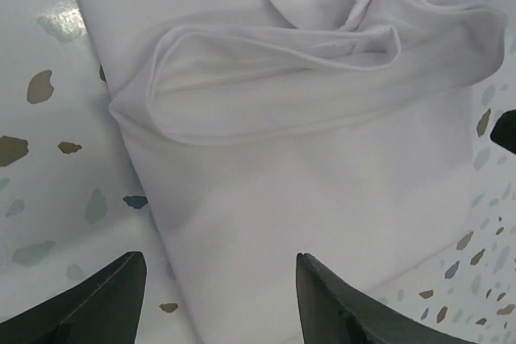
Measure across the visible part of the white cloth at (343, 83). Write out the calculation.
Real span ≈ 19.8 cm
Opposite edges: (133, 164), (503, 23)
Span in the image = √((503 − 133)² + (164 − 23)²) = 396 px
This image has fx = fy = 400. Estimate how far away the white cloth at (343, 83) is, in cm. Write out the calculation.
Depth = focal length × real span / span in the image = 400 × 19.8 / 396 = 20.0 cm
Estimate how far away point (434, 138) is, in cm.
26.7
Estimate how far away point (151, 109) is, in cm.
16.8
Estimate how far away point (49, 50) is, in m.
0.151
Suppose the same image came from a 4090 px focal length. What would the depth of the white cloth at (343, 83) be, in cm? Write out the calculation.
Depth = focal length × real span / span in the image = 4090 × 19.8 / 396 = 204.5 cm
